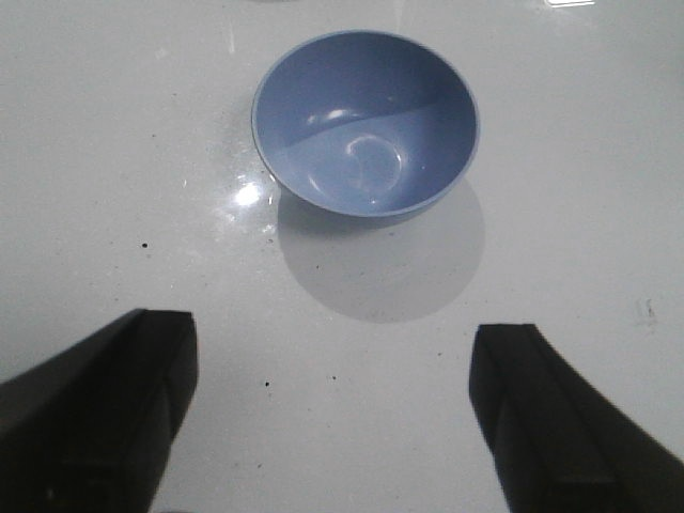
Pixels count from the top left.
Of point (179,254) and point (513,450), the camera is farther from point (179,254).
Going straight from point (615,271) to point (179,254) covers 27.3 cm.
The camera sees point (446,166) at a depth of 32.3 cm.
